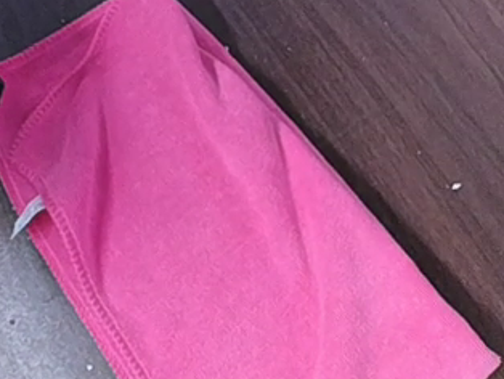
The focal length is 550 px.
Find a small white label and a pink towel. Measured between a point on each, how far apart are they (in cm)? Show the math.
Small white label: at (34, 209), depth ≈ 28.1 cm
Pink towel: at (244, 297), depth ≈ 24.8 cm
Gap in the image plane ≈ 12.2 cm
Depth gap = 28.1 − 24.8 = 3.3 cm
Distance = √(gap in the image plane² + depth gap²) = √(12.2² + 3.3²) = 12.6 cm
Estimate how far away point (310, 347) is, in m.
0.234
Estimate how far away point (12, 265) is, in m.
0.282
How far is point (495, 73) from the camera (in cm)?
29.6
